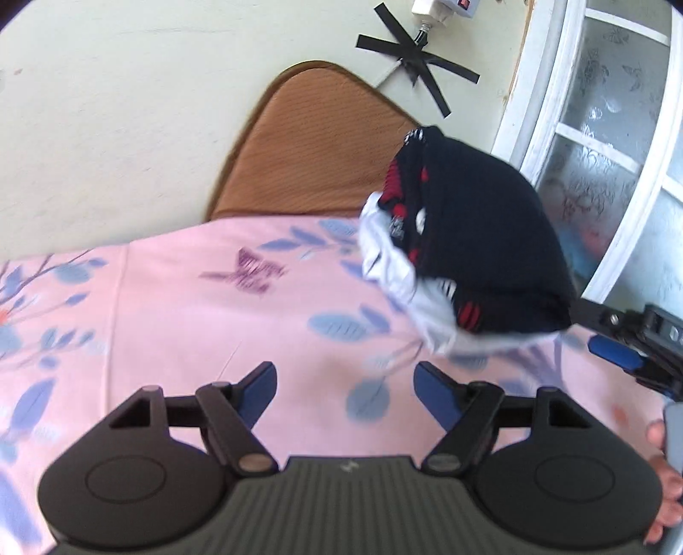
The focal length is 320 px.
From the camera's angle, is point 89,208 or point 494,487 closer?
point 494,487

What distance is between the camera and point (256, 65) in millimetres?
208

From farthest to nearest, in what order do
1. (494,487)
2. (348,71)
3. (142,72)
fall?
(348,71) > (142,72) > (494,487)

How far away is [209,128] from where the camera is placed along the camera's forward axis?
8.76 inches

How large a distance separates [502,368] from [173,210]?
318 mm

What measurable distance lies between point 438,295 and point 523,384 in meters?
0.106

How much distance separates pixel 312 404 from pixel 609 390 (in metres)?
0.303

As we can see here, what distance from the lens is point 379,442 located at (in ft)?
0.556

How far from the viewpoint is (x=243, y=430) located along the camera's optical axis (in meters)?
0.069

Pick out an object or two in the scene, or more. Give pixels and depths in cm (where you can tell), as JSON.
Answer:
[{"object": "pink floral sheet", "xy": [213, 324], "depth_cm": 21.3}, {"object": "white power strip", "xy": [444, 9]}, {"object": "dark navy garment", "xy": [483, 238]}, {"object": "brown cushion", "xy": [316, 140], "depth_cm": 27.2}, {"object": "white-framed frosted glass door", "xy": [597, 150]}]

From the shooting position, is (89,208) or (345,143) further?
(345,143)

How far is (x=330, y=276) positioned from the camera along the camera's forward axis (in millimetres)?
282

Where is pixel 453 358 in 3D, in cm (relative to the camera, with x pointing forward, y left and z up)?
(23.8, -8.1, -5.2)

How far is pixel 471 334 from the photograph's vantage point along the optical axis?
24.2 centimetres

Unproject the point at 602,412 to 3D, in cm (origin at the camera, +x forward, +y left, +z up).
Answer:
(21.3, -24.0, -11.3)

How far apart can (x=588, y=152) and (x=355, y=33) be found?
1.310 feet

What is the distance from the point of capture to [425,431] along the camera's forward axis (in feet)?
0.588

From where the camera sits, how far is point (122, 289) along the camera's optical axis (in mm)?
219
